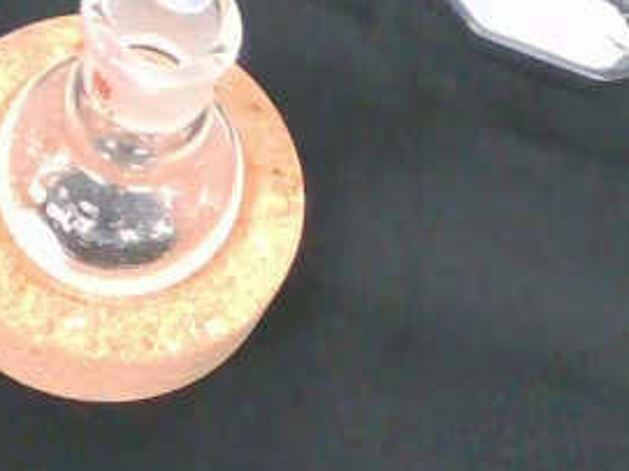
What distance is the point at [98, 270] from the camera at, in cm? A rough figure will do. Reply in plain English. The photo places the point at [98, 270] at a depth of 28 centimeters.
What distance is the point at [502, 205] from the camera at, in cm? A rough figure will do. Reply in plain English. The photo places the point at [502, 205] at a depth of 35 centimeters.
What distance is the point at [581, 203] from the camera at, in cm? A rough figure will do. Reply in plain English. The photo places the point at [581, 203] at a depth of 35 centimeters.
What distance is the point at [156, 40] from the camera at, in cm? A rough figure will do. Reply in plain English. The photo places the point at [156, 40] at a depth of 24 centimeters.
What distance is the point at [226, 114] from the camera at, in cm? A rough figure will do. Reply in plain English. The photo places the point at [226, 114] at a depth of 30 centimeters.
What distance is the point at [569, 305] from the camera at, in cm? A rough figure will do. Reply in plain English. The photo places the point at [569, 305] at a depth of 34 centimeters.
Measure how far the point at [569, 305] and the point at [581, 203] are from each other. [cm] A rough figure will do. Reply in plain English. The actual distance between the point at [569, 305] and the point at [581, 203] is close to 3 centimeters.
